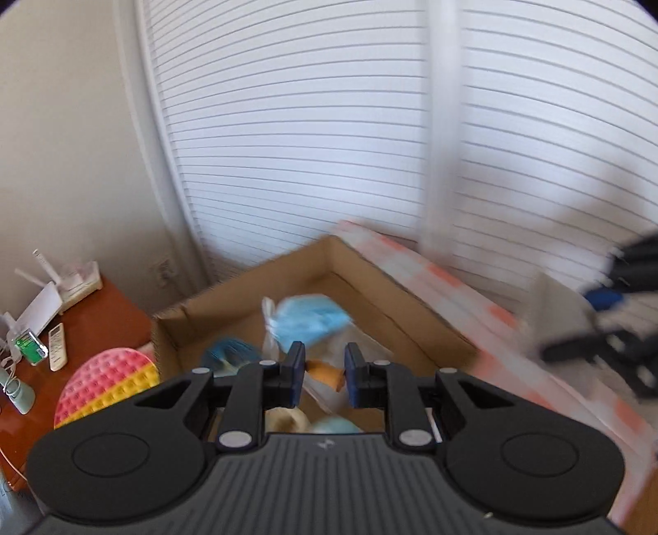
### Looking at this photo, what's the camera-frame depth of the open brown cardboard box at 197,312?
34.5cm

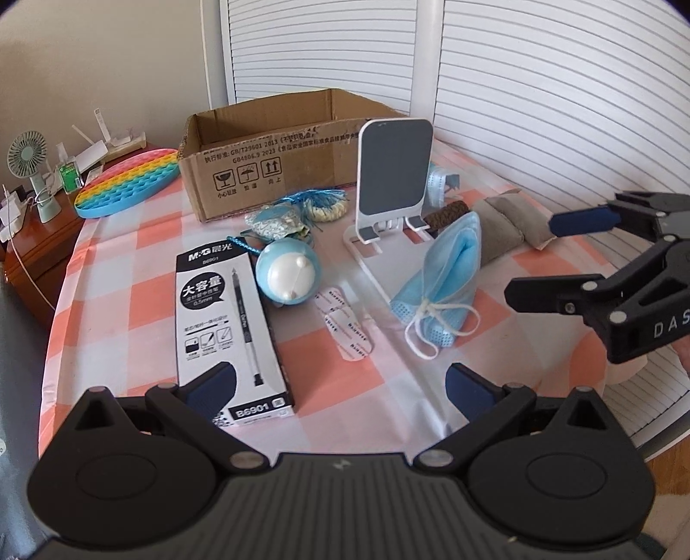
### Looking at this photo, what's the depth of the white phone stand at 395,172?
23.6cm

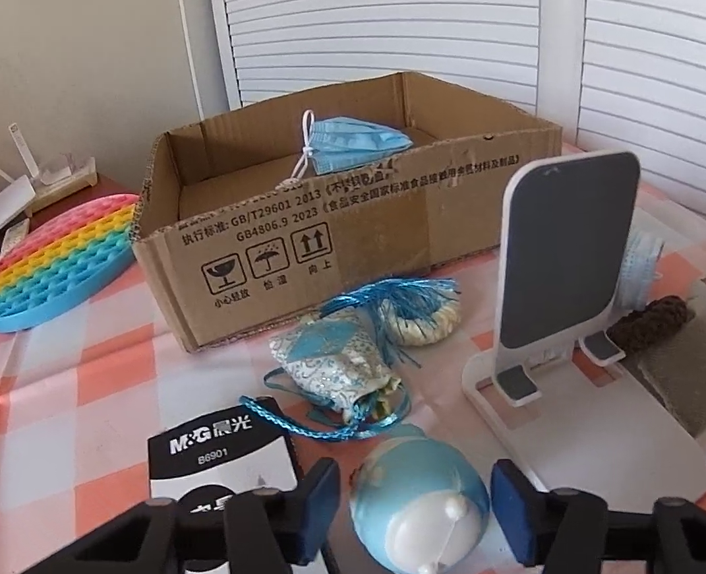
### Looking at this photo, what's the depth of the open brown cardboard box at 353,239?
26.8cm

